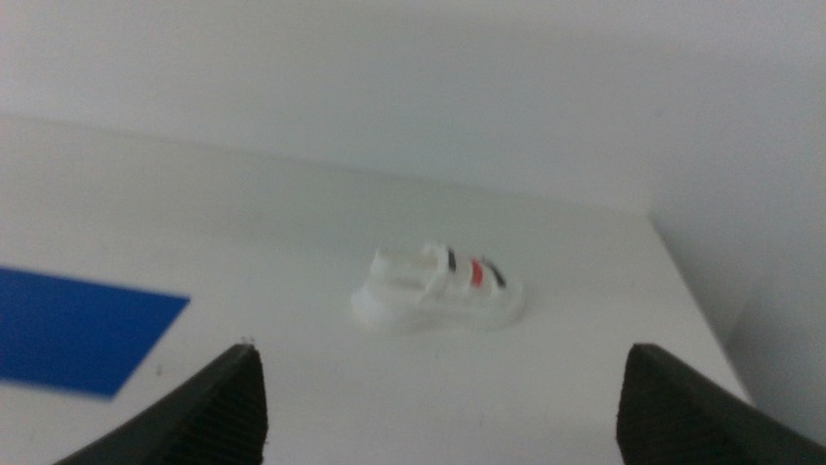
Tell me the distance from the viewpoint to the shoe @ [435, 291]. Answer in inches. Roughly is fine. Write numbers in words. Sixteen inches
